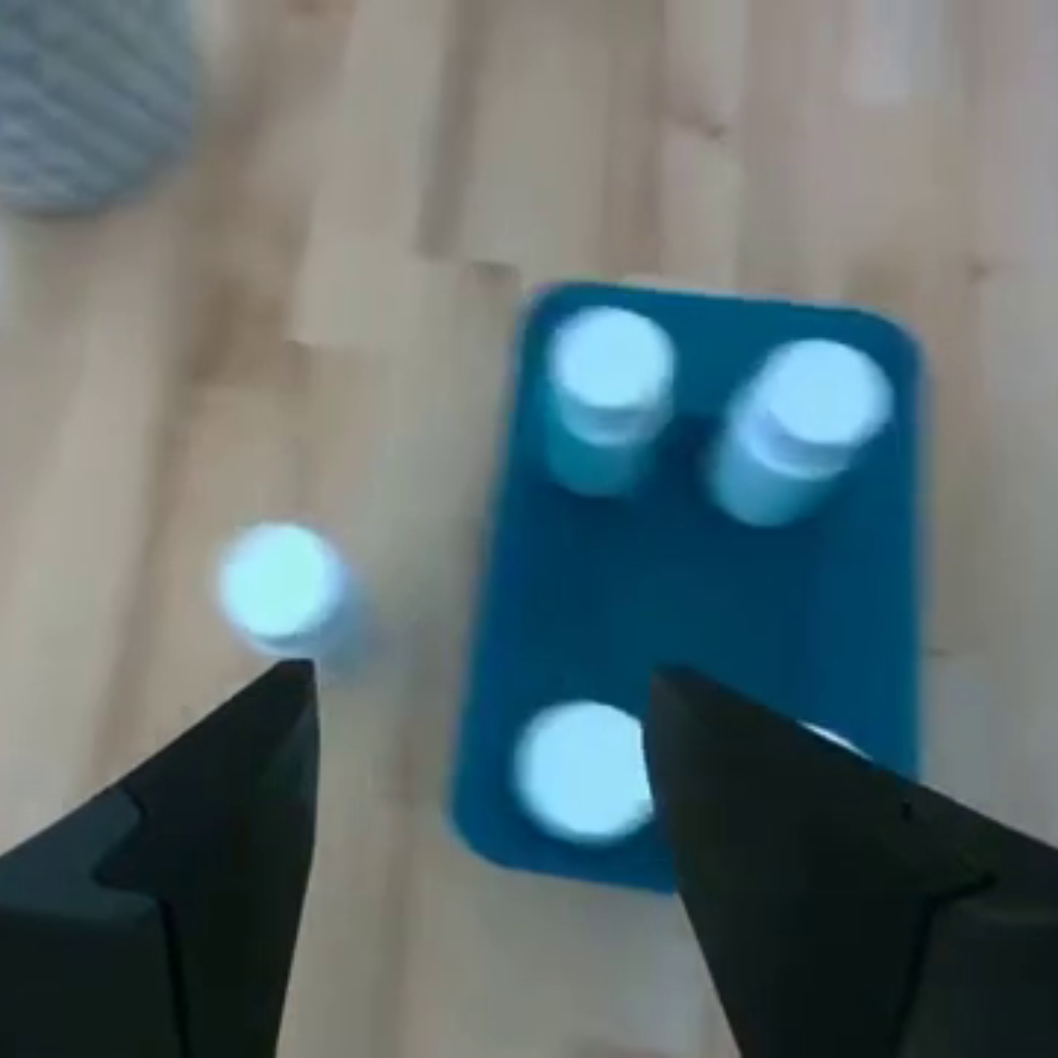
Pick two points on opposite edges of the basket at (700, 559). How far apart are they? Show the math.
Physical size ~ 12.3 cm
Edges: (486, 572), (918, 616)
Size in pixels = sqrt((918 - 486)**2 + (616 - 572)**2) = 434 px
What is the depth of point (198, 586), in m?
0.361
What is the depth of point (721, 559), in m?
0.342
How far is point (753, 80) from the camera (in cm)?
41.4
